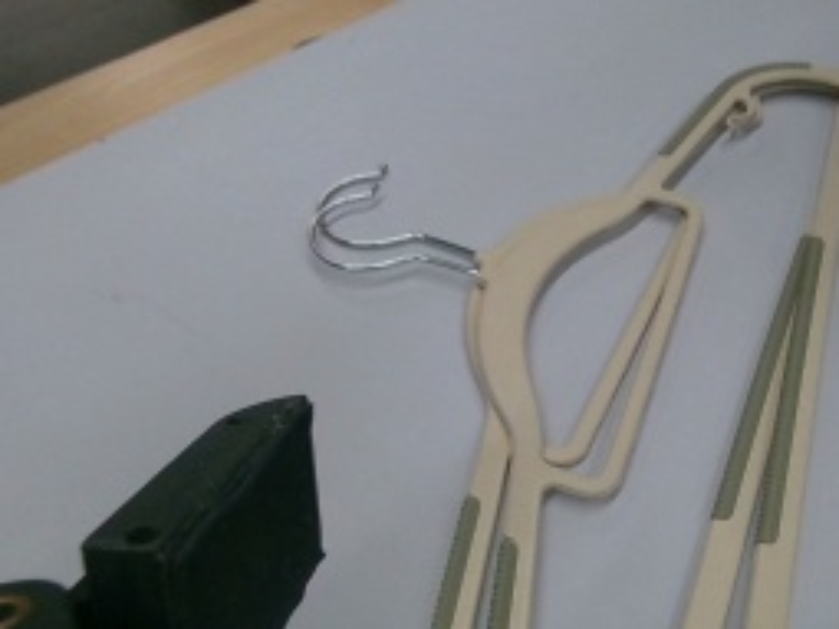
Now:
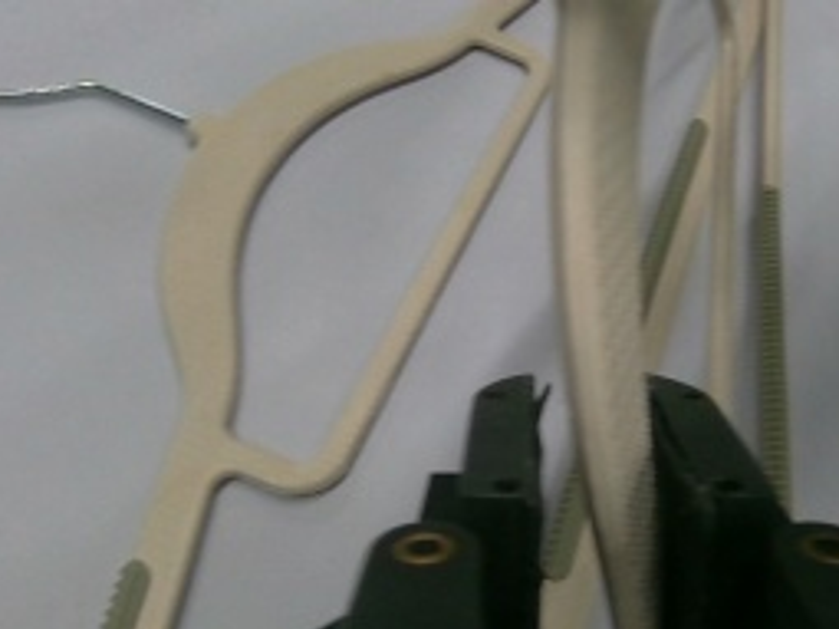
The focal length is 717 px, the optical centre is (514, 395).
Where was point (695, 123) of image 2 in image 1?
[811, 240]
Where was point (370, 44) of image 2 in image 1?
[577, 200]
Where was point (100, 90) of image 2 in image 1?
[426, 238]
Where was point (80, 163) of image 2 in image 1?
[413, 281]
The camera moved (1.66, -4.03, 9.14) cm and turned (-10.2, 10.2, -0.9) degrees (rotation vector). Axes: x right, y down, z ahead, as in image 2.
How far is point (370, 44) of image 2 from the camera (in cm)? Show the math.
In image 1: (577, 200)
Lens distortion: small
With the camera's turn undone = (577, 200) rotated by (10.2, -10.2, 0.9) degrees = (453, 54)
Shift in x = 453 - 370 = 83 px
Pixels from centre = 453 - 514 = -61 px
Depth = (focal length × move right - pixels from centre × move ahead) / shift = (717 × 1.66 - (-61) × 9.14) / 83 = (1190.22 - (-557.54)) / 83 = 1747.76 / 83 = 21.1 cm
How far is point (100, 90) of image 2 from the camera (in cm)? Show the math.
In image 1: (426, 238)
Lens distortion: small
With the camera's turn undone = (426, 238) rotated by (10.2, -10.2, 0.9) degrees = (286, 85)
Shift in x = 286 - 100 = 186 px
Pixels from centre = 286 - 514 = -228 px
Depth = (focal length × move right - pixels from centre × move ahead) / shift = (717 × 1.66 - (-228) × 9.14) / 186 = (1190.22 - (-2083.92)) / 186 = 3274.14 / 186 = 17.6 cm
